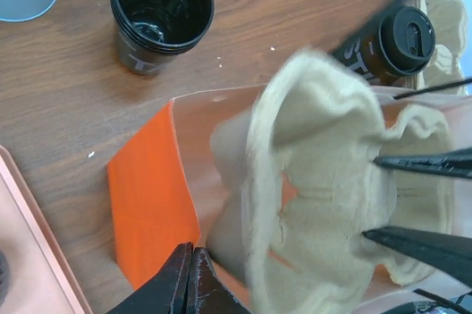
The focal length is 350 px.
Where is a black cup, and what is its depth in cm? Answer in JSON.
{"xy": [163, 12], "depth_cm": 36.9}
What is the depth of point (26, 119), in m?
0.352
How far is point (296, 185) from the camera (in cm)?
17.6
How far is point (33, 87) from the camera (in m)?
0.356
